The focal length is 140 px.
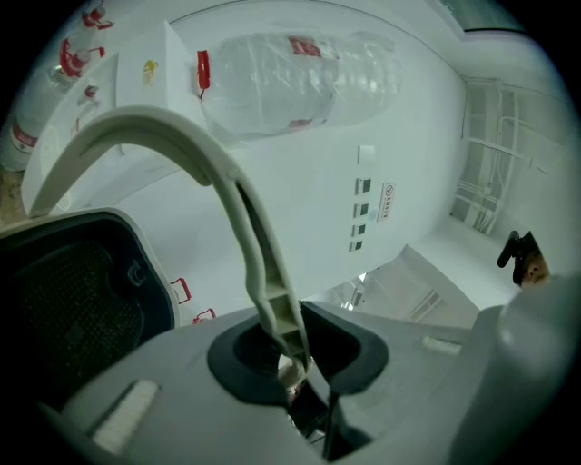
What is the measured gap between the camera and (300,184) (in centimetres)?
50.8

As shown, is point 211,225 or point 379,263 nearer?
point 211,225

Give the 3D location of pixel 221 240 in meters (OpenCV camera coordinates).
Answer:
(-0.305, 0.038, 0.549)

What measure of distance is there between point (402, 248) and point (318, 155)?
39.70 inches

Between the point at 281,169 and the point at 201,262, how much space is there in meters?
0.552

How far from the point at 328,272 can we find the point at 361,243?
10.37 inches

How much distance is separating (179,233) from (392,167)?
103.3cm

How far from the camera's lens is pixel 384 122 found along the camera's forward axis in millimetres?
429

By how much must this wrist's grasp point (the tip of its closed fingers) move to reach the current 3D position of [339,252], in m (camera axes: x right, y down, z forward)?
(0.257, 0.068, 0.634)

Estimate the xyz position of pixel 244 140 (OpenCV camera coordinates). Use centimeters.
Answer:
(-15.5, -29.7, 38.5)

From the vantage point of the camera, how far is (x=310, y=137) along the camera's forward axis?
425 mm

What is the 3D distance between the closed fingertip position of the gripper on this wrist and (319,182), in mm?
487

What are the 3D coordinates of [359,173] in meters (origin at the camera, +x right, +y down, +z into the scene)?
(0.295, -0.251, 0.536)

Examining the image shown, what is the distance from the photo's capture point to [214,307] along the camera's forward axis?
0.768 m

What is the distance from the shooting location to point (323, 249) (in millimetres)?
701

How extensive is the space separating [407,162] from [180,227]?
113.3 cm

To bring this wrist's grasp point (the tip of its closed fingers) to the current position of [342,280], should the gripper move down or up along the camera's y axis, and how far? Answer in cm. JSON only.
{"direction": "down", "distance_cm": 28.8}

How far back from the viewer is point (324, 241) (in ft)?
2.214

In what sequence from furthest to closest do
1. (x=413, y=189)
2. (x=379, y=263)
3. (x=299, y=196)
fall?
(x=379, y=263)
(x=413, y=189)
(x=299, y=196)

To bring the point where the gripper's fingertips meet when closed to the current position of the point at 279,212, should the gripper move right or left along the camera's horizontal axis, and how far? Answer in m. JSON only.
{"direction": "left", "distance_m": 0.060}

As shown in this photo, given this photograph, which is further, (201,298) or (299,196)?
(201,298)

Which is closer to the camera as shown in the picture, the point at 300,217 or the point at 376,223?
the point at 300,217

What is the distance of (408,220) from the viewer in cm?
77.9

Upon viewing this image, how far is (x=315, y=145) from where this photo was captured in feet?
1.456

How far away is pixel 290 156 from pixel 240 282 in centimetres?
66.5

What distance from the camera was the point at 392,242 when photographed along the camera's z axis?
0.842 meters

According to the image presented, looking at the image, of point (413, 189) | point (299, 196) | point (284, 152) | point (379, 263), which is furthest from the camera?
point (379, 263)
